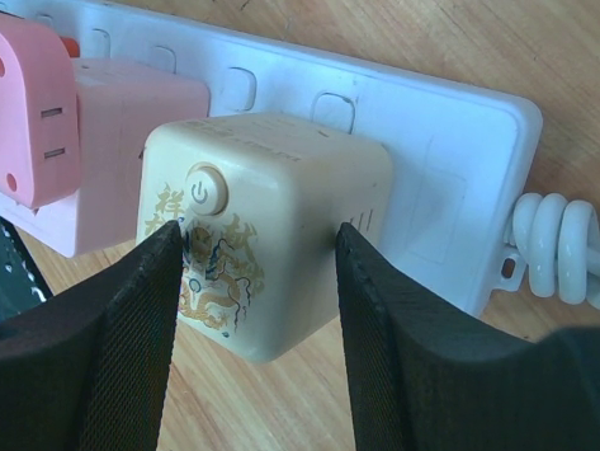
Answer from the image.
Q: From the camera's spot, on which side of the pink adapter at (x=128, y=98) should I tell someone to look for the white power strip at (x=457, y=130), left or right?
A: right
Q: Should someone push the pink adapter at (x=128, y=98) rightward, as the camera sees it, to bring it within the gripper's reach?
A: yes
